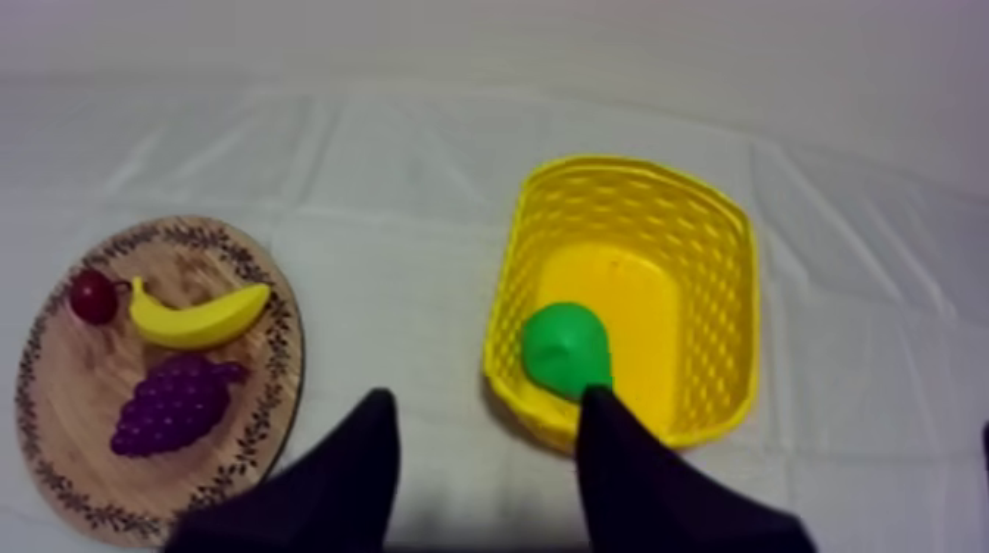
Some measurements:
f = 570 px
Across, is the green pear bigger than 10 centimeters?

Nope.

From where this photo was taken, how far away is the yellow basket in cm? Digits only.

42.6

